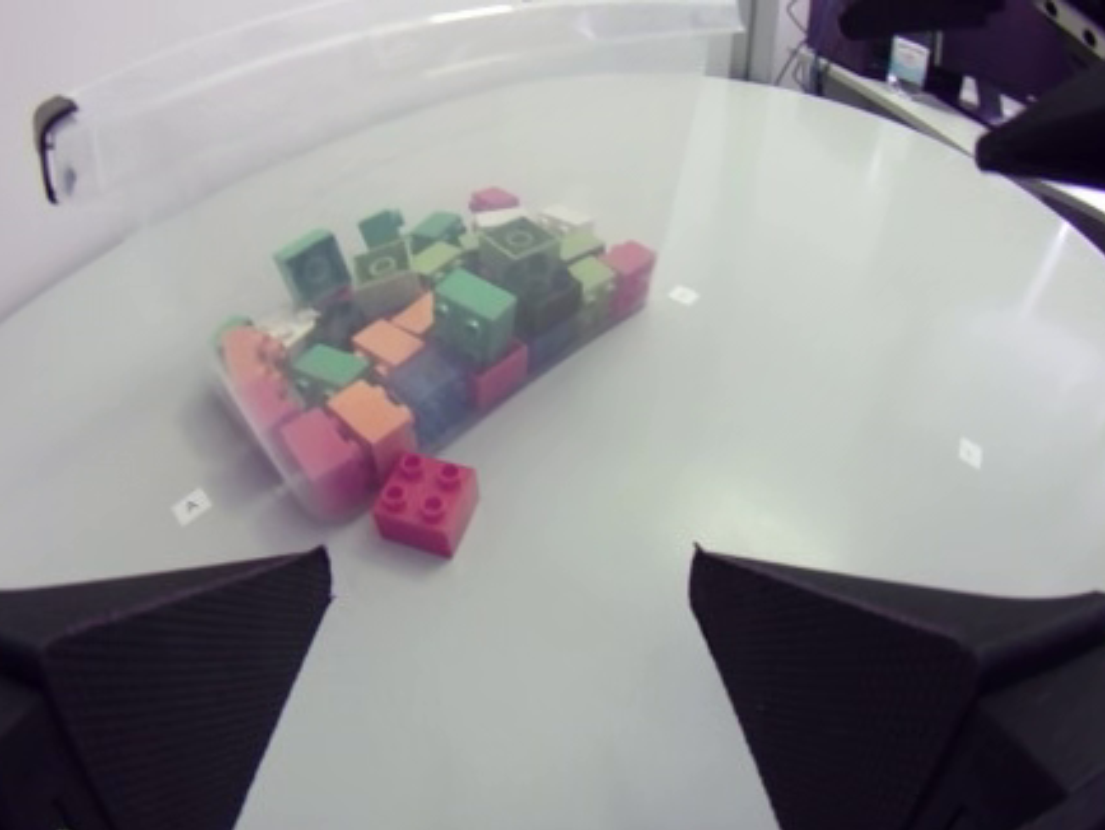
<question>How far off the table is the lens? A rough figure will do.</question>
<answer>It's 20 centimetres up.</answer>
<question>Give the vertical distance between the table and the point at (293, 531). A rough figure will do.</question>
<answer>It's 0 centimetres up.</answer>
